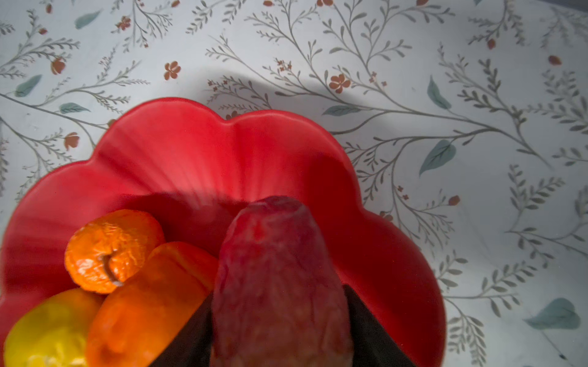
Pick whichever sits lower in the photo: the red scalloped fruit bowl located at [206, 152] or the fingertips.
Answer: The fingertips.
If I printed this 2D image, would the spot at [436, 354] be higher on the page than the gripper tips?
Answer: No.
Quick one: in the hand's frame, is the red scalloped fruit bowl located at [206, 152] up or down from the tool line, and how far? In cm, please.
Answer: Up: 4.2 cm.
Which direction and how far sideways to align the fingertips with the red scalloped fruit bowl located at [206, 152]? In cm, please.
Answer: Left: 4.8 cm.
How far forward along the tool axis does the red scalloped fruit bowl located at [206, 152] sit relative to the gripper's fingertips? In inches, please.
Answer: 2.5 in.
